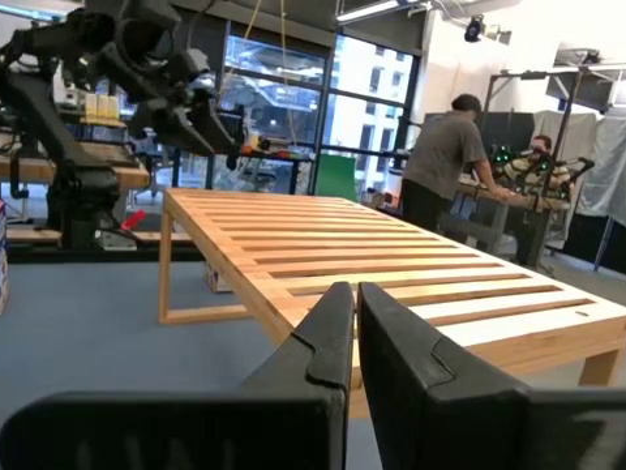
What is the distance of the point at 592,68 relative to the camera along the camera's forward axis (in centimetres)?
386.9

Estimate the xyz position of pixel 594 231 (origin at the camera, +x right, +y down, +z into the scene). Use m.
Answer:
(2.576, -0.030, 3.814)

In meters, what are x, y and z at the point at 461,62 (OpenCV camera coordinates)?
(1.508, -1.759, 4.273)

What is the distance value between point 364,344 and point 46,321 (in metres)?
0.513

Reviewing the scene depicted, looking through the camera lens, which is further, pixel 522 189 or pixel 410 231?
pixel 522 189

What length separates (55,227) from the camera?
2.448 feet

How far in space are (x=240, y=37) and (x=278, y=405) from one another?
448.3 centimetres

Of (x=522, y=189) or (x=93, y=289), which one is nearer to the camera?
(x=93, y=289)

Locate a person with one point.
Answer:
(442, 156)

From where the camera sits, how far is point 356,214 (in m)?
0.494

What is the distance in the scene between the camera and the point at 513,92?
4279 millimetres

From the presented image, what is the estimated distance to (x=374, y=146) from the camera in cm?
467.7

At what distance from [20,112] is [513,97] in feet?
14.924

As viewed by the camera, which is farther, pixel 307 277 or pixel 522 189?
pixel 522 189

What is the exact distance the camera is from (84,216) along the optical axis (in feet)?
2.258

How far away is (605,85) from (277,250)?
16.341 feet

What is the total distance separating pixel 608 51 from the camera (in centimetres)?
399.1

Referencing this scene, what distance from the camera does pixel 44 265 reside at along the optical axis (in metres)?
0.643
